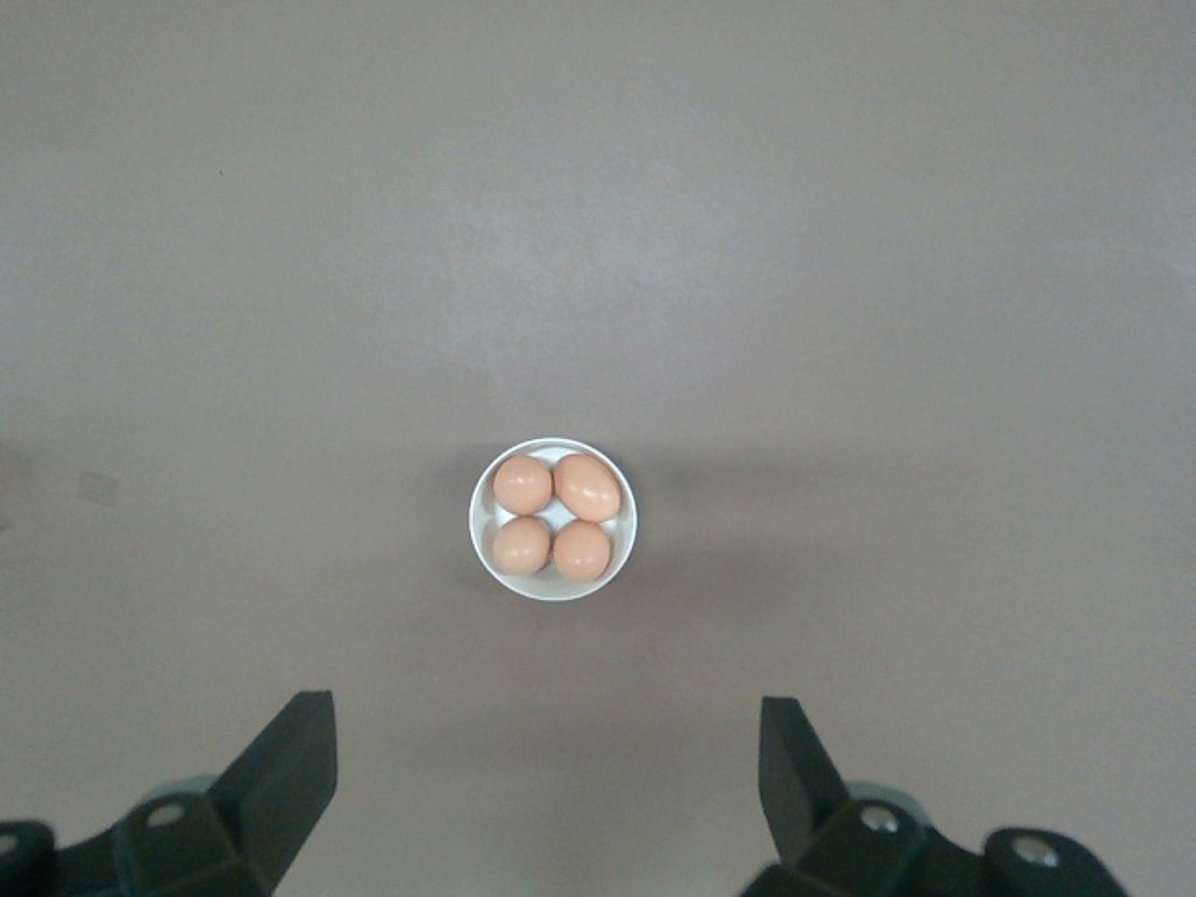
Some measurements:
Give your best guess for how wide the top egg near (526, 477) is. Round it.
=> about 4 cm
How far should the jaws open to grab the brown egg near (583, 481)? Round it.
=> about 4 cm
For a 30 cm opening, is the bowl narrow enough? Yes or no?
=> yes
